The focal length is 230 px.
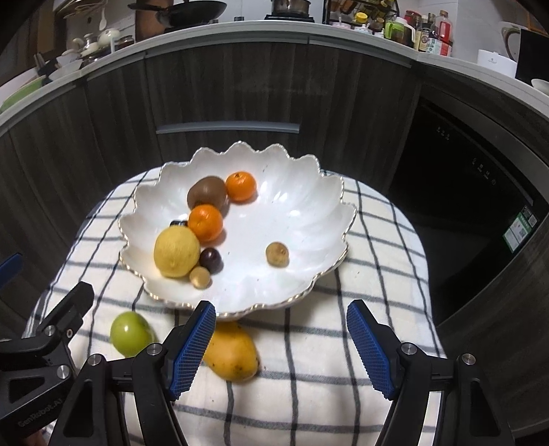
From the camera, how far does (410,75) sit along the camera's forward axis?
21.89 inches

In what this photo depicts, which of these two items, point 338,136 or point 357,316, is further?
point 338,136

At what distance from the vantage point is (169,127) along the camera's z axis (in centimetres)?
79.9

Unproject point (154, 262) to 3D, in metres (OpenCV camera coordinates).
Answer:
(-0.144, 0.044, 0.241)

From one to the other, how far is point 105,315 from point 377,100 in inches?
35.67

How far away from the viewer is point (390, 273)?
0.267 metres

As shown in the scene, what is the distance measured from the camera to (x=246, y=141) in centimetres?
83.1

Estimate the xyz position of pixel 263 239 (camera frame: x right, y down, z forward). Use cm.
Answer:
(-1.4, 2.1, 29.5)

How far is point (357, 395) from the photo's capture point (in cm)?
16.0

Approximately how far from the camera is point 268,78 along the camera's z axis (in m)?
0.656

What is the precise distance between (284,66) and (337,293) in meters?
0.710

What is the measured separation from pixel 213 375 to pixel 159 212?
0.227 meters

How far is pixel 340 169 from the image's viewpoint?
0.876 m

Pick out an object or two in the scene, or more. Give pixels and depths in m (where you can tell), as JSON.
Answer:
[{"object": "dark appliance", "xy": [472, 181]}, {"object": "lemon", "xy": [176, 252], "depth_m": 0.217}, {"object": "white scalloped bowl", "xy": [307, 196], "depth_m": 0.323}, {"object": "yellow mango", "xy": [231, 352], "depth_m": 0.166}, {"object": "green apple", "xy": [131, 333], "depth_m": 0.161}, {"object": "kiwi", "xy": [207, 191], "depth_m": 0.290}]

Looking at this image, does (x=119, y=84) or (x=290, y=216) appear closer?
(x=290, y=216)

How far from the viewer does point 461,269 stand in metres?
0.393

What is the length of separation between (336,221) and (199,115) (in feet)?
2.437

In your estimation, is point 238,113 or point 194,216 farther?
point 238,113
